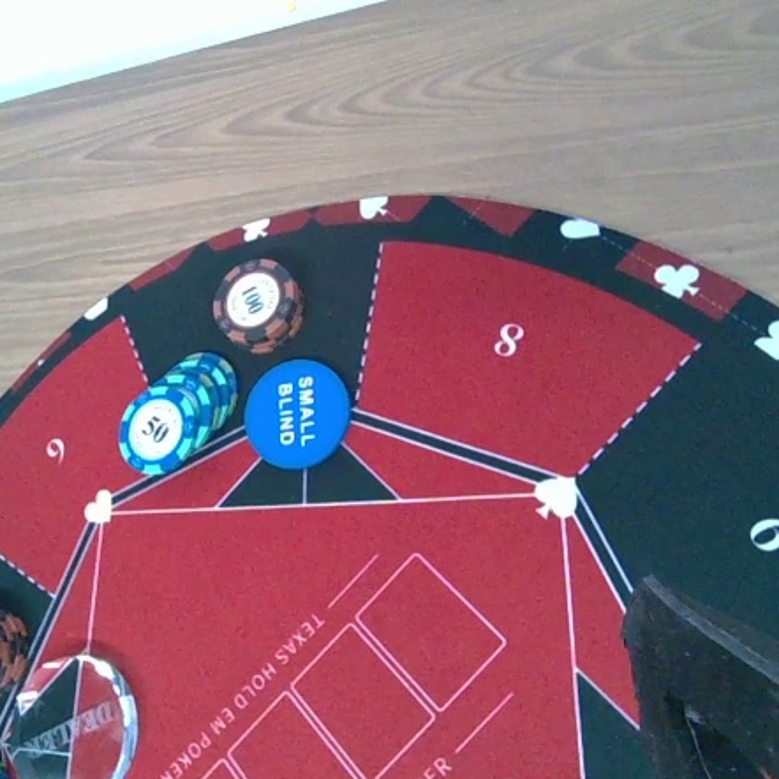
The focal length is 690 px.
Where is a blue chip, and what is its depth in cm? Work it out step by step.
Location: (298, 409)
Endpoints: (297, 360), (297, 467)
Size in the image = 467 - 360 = 107 px
Real size ≈ 4.8 cm
Distance = focal length * real size / size in the image = 690 * 4.8 / 107 = 31.0 cm
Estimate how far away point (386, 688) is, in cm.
25.5
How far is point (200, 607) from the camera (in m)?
0.29
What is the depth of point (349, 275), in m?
0.31
